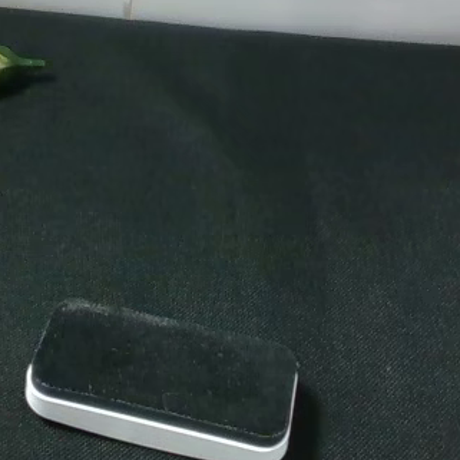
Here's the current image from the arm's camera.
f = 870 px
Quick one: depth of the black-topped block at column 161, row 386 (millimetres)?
Depth: 406 millimetres.

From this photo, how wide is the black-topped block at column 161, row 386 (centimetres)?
About 6.1 centimetres across.

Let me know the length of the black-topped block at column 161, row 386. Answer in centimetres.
Looks like 12.3 centimetres.

